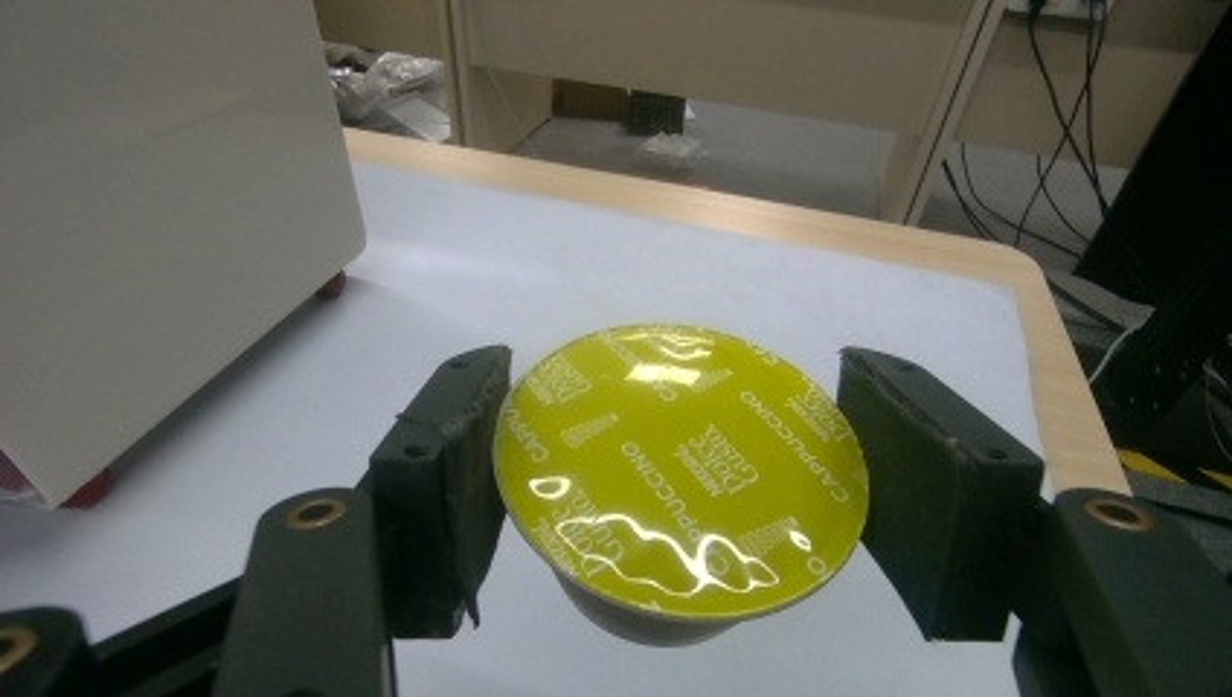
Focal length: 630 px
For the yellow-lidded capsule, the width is 5.0 centimetres.
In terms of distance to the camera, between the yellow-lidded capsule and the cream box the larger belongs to the cream box.
